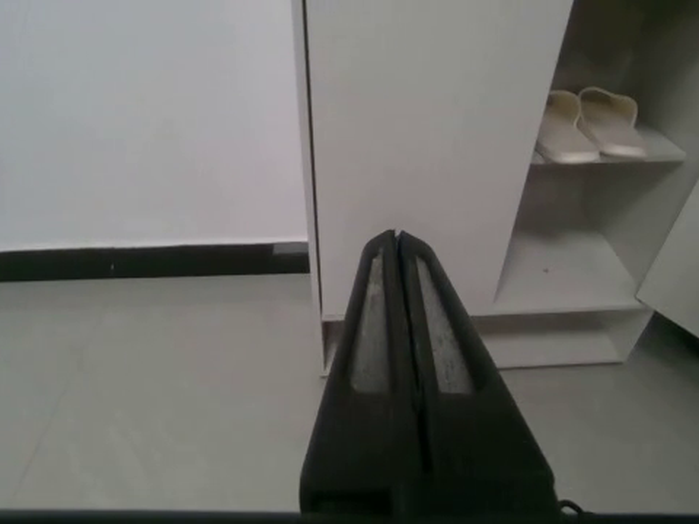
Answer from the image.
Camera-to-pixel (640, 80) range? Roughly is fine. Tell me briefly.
By my estimate, pixel (640, 80) is 70 centimetres from the camera.

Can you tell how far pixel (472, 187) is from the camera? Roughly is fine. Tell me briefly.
The distance from the camera to pixel (472, 187) is 54 centimetres.

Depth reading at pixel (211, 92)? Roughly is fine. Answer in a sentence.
Seen from the camera, pixel (211, 92) lies at a depth of 72 centimetres.

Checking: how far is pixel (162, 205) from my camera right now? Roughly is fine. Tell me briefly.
The picture puts pixel (162, 205) at a depth of 83 centimetres.

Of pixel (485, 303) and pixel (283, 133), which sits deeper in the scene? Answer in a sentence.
Ranking pixel (485, 303) and pixel (283, 133) by depth, the farther comes out as pixel (283, 133).

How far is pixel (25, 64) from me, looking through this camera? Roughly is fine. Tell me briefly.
By my estimate, pixel (25, 64) is 68 centimetres from the camera.

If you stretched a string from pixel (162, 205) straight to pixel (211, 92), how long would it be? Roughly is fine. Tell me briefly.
The estimated distance from pixel (211, 92) to pixel (162, 205) is 23 centimetres.

